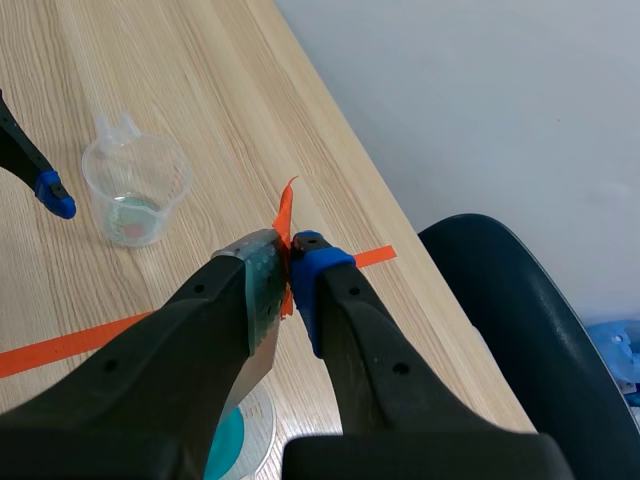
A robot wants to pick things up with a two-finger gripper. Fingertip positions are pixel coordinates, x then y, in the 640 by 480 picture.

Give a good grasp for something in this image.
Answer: [[91, 237], [129, 201]]

